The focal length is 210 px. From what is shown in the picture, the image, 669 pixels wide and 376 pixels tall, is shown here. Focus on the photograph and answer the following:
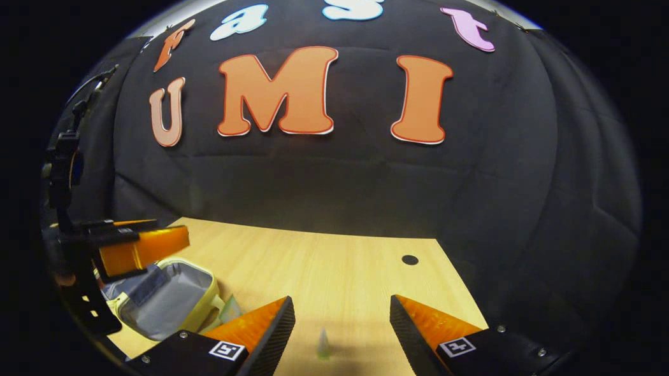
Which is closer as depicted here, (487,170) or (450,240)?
(487,170)

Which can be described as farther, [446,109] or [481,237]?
[481,237]

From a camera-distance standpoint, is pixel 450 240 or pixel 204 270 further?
pixel 450 240

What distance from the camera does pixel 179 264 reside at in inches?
15.26

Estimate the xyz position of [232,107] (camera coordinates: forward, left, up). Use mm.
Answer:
(496, 287, 271)

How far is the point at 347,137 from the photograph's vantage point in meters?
0.531

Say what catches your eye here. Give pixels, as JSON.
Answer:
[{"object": "suitcase", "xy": [163, 299]}]

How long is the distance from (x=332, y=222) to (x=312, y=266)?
191 mm

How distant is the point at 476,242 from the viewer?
1.888 feet

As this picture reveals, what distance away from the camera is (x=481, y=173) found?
1.734 ft

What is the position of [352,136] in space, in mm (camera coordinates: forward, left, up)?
(529, -47, 156)

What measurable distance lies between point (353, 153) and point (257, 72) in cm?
37.8

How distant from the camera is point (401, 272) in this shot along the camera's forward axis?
48.8cm

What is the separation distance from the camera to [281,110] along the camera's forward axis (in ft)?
1.651

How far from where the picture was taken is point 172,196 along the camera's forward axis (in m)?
0.652

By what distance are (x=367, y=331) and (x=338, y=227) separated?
403mm

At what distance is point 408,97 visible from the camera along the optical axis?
0.467 m

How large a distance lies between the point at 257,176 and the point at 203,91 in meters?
0.373
